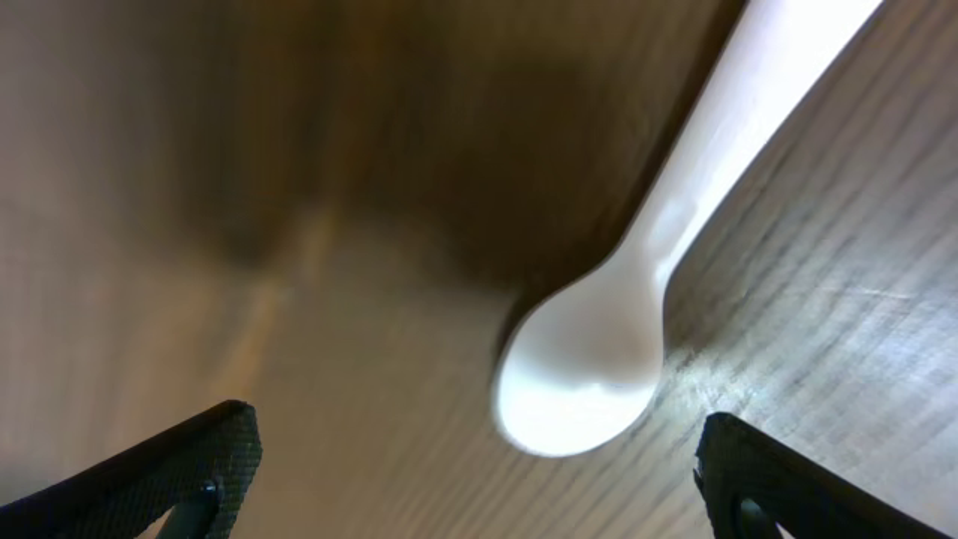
wrist cam: the white spoon at (x=580, y=372) above or below the jaws' center line, how far
Answer:
up: 3 mm
How far in the gripper's pointing direction does the white spoon at (x=580, y=372) lie beyond the fingertips?
Answer:
20 mm
Would lining up on the white spoon at (x=580, y=372) mean heading right?
1) No 2) Yes
Answer:
2) Yes
